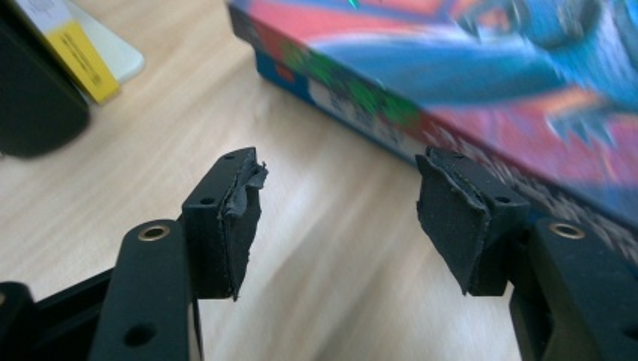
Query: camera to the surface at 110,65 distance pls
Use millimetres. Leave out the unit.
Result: 175
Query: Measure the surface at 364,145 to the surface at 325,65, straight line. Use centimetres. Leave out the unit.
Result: 4.5
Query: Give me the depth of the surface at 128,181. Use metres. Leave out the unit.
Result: 0.139
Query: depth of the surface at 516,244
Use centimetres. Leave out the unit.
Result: 7.0
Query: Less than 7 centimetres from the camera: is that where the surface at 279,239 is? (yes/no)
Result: no
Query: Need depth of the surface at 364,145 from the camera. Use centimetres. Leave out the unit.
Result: 14.7
